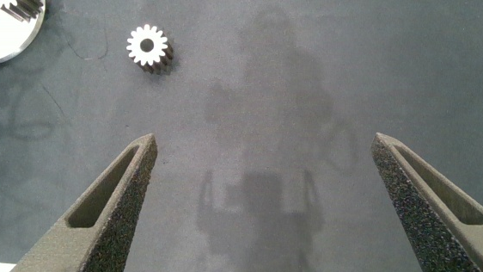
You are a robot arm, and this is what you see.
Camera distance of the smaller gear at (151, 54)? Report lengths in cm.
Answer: 28.3
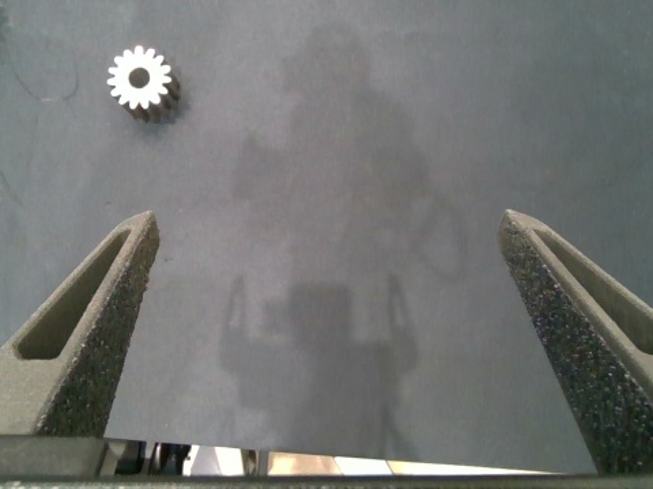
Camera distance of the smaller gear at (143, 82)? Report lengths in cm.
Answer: 30.1
